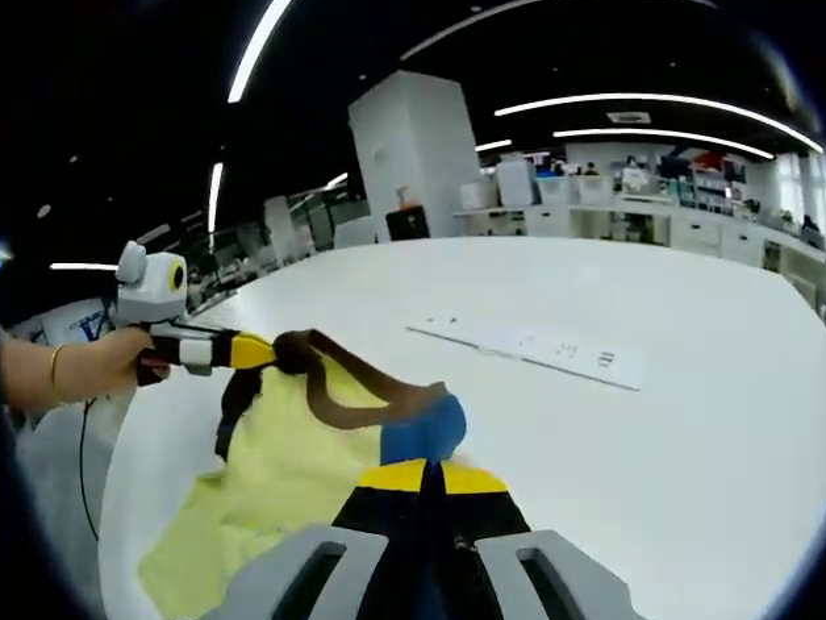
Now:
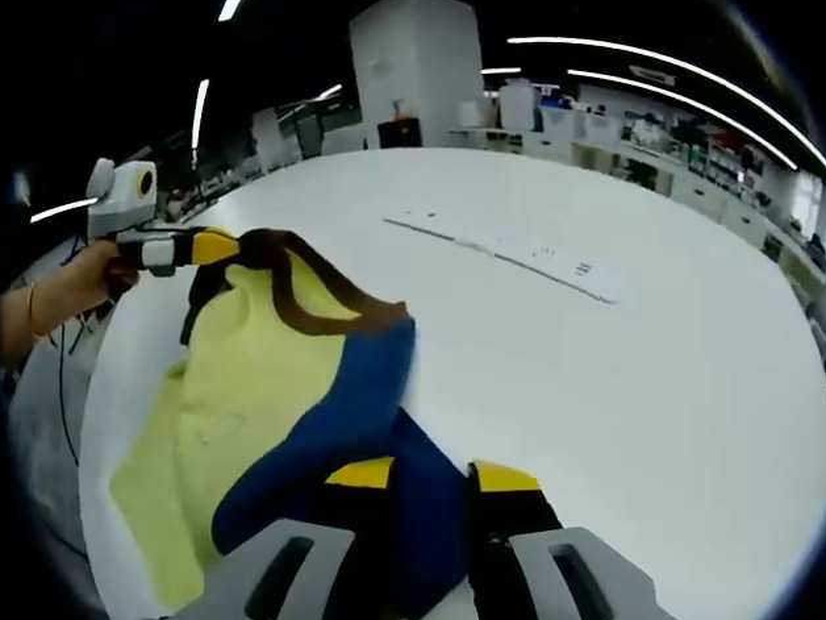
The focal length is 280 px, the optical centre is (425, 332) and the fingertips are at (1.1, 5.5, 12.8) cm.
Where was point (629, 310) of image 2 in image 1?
[652, 392]
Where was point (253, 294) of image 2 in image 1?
[289, 398]
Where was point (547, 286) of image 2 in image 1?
[574, 384]
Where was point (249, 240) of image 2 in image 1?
[281, 344]
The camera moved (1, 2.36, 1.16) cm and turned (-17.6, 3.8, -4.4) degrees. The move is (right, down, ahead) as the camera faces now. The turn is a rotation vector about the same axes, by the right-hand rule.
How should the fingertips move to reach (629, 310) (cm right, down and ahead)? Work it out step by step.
In image 1: (652, 392)
Lens distortion: too large to triangulate
Estimated depth ≈ 17.9 cm
Right of the camera ≈ 16.2 cm
Down from the camera ≈ -1.8 cm
Offset = (right, down, depth) - fingertips = (16.2, -1.8, 17.9) - (1.1, 5.5, 12.8) = (15.1, -7.3, 5.1) cm
Between the fingers? no
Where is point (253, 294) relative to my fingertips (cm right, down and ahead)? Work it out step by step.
In image 1: (289, 398)
Lens distortion: too large to triangulate
Estimated depth ≈ 19.8 cm
Right of the camera ≈ -14.3 cm
Down from the camera ≈ -3.2 cm
Offset = (right, down, depth) - fingertips = (-14.3, -3.2, 19.8) - (1.1, 5.5, 12.8) = (-15.4, -8.7, 7.0) cm
Between the fingers? no
